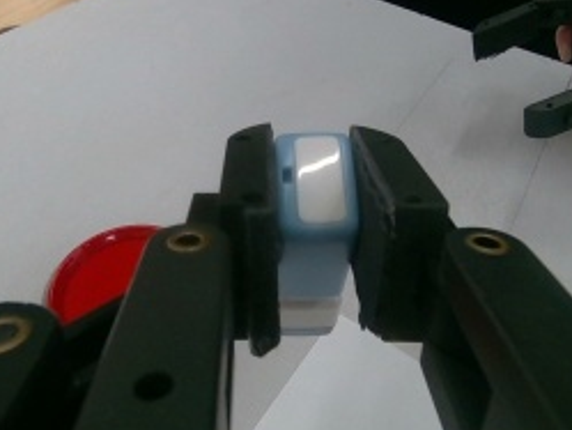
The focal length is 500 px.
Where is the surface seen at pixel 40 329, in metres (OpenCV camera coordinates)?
(-0.030, 0.014, 0.061)

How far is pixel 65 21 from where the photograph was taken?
1.272 feet

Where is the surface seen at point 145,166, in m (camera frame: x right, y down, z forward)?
(-0.084, -0.029, 0.297)

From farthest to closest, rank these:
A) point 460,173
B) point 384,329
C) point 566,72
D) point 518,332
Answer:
1. point 566,72
2. point 460,173
3. point 384,329
4. point 518,332

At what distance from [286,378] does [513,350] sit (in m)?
0.174

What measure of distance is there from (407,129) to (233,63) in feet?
0.463

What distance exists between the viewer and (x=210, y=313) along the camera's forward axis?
0.064 metres

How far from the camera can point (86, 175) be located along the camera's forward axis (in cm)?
28.6

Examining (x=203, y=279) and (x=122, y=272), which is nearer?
(x=203, y=279)

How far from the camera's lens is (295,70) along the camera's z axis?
0.386 metres

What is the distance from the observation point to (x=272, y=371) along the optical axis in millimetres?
222

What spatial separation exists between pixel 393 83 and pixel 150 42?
0.192 m

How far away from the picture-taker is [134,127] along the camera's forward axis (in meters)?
0.318

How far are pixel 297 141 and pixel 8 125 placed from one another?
0.264 metres

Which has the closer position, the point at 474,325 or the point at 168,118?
the point at 474,325

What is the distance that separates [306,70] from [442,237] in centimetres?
32.3

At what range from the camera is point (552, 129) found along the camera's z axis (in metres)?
0.270

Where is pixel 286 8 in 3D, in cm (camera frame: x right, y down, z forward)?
(0.0, -18.7, 45.1)

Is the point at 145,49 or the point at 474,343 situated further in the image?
the point at 145,49

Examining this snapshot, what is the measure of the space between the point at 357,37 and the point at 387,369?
0.302 metres

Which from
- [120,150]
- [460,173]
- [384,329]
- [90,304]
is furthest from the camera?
[460,173]

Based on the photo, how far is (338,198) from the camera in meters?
0.104

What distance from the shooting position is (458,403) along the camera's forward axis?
0.251 ft
